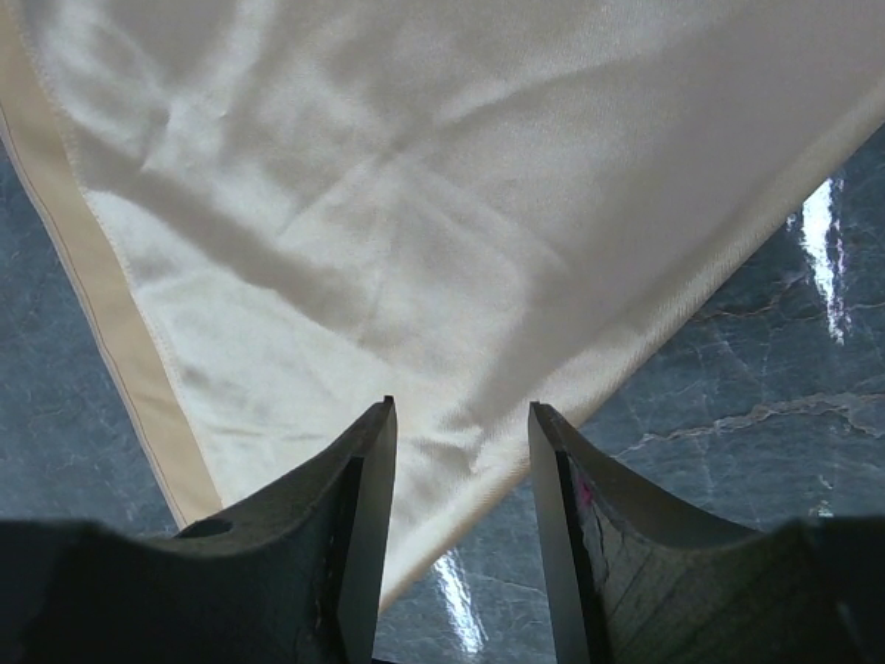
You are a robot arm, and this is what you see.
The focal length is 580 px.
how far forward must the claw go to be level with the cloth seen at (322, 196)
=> About 0.091m.
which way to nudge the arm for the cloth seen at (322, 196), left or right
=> Confirmed: left.
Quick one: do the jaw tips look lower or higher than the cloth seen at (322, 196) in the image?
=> The jaw tips are lower in the image.
